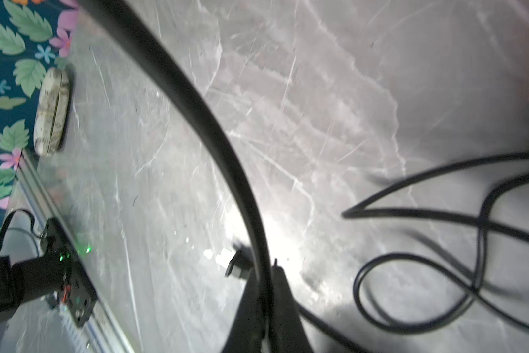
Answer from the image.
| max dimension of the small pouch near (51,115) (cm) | 16 |
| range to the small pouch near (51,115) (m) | 0.42 |
